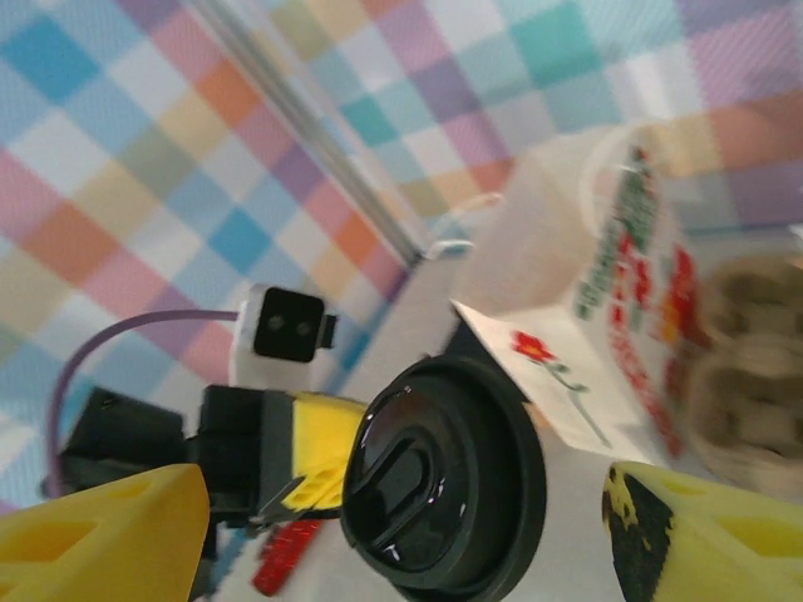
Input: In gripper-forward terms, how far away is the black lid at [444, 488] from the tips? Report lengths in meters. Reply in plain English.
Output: Along the gripper's pointing direction, the black lid at [444, 488] lies ahead of the fingertips by 0.047 meters.
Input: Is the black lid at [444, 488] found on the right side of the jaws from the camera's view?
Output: yes
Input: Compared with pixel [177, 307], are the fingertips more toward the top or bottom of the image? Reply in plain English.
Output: The fingertips are nearer the bottom of the image than pixel [177, 307].
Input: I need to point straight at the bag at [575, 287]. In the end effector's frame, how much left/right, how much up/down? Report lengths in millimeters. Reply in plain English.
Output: Aligning the claw with the bag at [575, 287] in the gripper frame takes 125 millimeters to the right and 73 millimeters down.
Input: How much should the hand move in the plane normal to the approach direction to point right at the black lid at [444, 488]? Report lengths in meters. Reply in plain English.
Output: The in-plane displacement from the gripper axis to the black lid at [444, 488] amounts to 0.014 meters to the right and 0.050 meters down.
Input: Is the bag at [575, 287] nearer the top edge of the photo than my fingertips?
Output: Yes.
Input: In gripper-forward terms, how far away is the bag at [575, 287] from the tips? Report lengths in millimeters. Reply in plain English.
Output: Moving straight along its axis, the tool tip reaches the level of the bag at [575, 287] after 252 millimeters.
